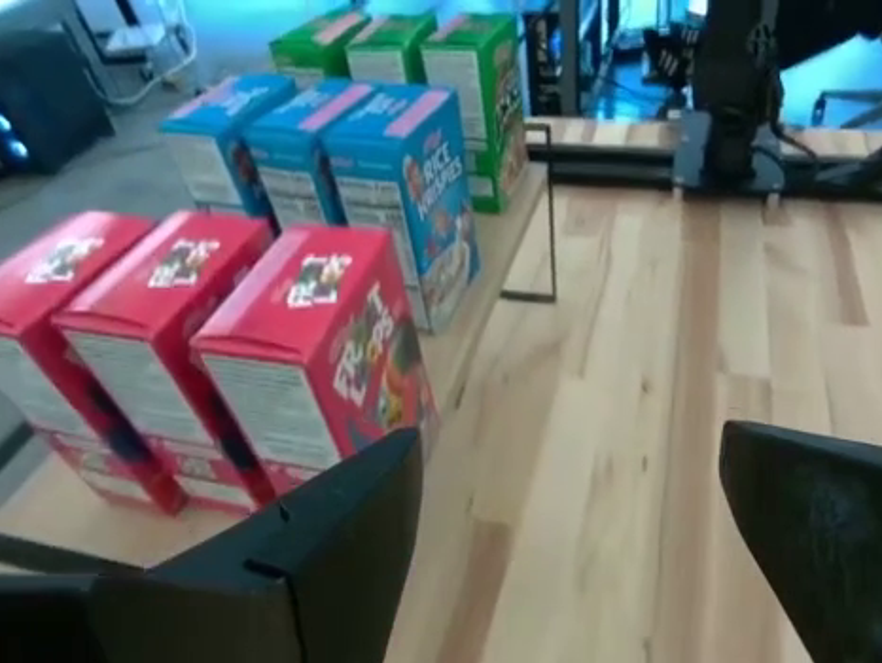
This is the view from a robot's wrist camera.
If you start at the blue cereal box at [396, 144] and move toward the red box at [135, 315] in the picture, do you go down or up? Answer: Down.
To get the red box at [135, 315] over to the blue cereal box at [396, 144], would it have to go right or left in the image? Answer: Right.
